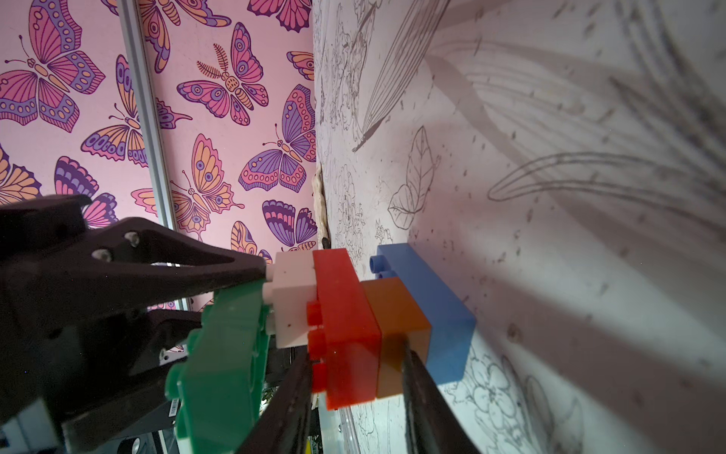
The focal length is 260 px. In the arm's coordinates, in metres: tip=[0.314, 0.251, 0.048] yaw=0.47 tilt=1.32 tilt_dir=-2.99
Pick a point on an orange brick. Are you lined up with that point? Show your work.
Orange brick: at (396, 310)
Where the gripper would land if lowered vertically: (358, 367)
Offset right in the picture ≈ -0.004 m
Offset up in the picture ≈ 0.017 m
Picture right, in the arm's axes = (cos(yaw), sin(yaw)) = (cos(0.47), sin(0.47)) = (0.892, 0.453)
Picture up, in the arm's axes = (-sin(yaw), cos(yaw)) = (-0.453, 0.892)
Move = offset right · picture right + offset up · picture up = -0.004 · (0.892, 0.453) + 0.017 · (-0.453, 0.892) = (-0.011, 0.013) m
New position = tip + move = (0.314, 0.251) + (-0.011, 0.013) = (0.303, 0.264) m
Distance to move = √((-0.011)² + 0.013²) = 0.017 m
Lined up (within 0.02 m)? 0.017 < 0.02, so yes
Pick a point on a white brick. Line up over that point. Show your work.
White brick: at (293, 299)
Where the gripper would land if lowered vertically: (358, 367)
Offset right in the picture ≈ -0.026 m
Offset up in the picture ≈ 0.015 m
Picture right, in the arm's axes = (cos(yaw), sin(yaw)) = (cos(0.47), sin(0.47)) = (0.892, 0.453)
Picture up, in the arm's axes = (-sin(yaw), cos(yaw)) = (-0.453, 0.892)
Move = offset right · picture right + offset up · picture up = -0.026 · (0.892, 0.453) + 0.015 · (-0.453, 0.892) = (-0.030, 0.002) m
New position = tip + move = (0.314, 0.251) + (-0.030, 0.002) = (0.284, 0.253) m
Distance to move = √((-0.030)² + 0.002²) = 0.030 m
Already lined up (within 0.02 m)? 0.030 ≥ 0.02, so no
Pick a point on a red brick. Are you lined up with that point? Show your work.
Red brick: at (346, 314)
Where the gripper would land if lowered vertically: (358, 367)
Offset right in the picture ≈ -0.006 m
Offset up in the picture ≈ 0.017 m
Picture right, in the arm's axes = (cos(yaw), sin(yaw)) = (cos(0.47), sin(0.47)) = (0.892, 0.453)
Picture up, in the arm's axes = (-sin(yaw), cos(yaw)) = (-0.453, 0.892)
Move = offset right · picture right + offset up · picture up = -0.006 · (0.892, 0.453) + 0.017 · (-0.453, 0.892) = (-0.013, 0.012) m
New position = tip + move = (0.314, 0.251) + (-0.013, 0.012) = (0.301, 0.263) m
Distance to move = √((-0.013)² + 0.012²) = 0.018 m
Lined up (within 0.02 m)? 0.018 < 0.02, so yes
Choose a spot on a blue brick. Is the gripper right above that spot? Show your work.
Blue brick: at (427, 294)
Where the gripper would land if lowered vertically: (358, 367)
Offset right in the picture ≈ -0.010 m (measured in the arm's xy plane; from this camera angle, the point appears right of the landing spot)
Offset up in the picture ≈ 0.018 m
Picture right, in the arm's axes = (cos(yaw), sin(yaw)) = (cos(0.47), sin(0.47)) = (0.892, 0.453)
Picture up, in the arm's axes = (-sin(yaw), cos(yaw)) = (-0.453, 0.892)
Move = offset right · picture right + offset up · picture up = -0.010 · (0.892, 0.453) + 0.018 · (-0.453, 0.892) = (-0.017, 0.012) m
New position = tip + move = (0.314, 0.251) + (-0.017, 0.012) = (0.297, 0.263) m
Distance to move = √((-0.017)² + 0.012²) = 0.021 m
Lined up (within 0.02 m)? 0.021 ≥ 0.02, so no
